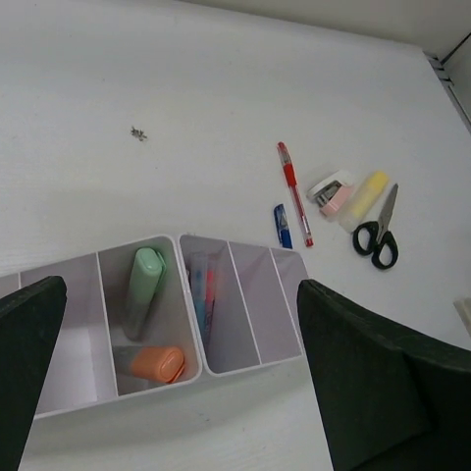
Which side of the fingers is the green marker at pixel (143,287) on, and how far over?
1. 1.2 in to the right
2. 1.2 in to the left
2
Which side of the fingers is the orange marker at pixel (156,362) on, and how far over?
0.7 in to the left
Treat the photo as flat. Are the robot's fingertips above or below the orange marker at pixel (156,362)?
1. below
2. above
2
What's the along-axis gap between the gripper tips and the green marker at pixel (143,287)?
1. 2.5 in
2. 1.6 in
1
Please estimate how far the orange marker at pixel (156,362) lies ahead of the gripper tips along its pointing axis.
0.4 in
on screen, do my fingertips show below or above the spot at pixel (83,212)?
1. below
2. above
1
